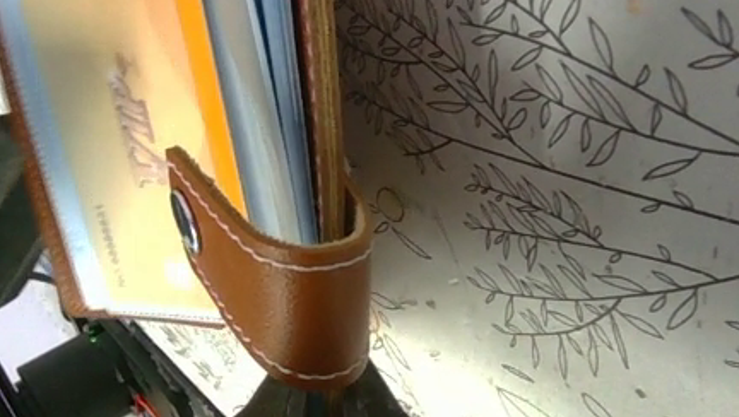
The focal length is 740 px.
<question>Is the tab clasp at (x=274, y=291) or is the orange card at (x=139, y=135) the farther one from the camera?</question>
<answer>orange card</answer>
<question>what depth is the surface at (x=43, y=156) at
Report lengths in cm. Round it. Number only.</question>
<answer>20</answer>
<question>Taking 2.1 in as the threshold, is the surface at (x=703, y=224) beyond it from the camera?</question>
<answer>Yes</answer>
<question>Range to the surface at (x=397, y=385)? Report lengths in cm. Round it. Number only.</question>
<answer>19</answer>
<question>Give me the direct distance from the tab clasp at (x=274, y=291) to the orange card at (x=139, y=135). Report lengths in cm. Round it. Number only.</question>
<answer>9</answer>
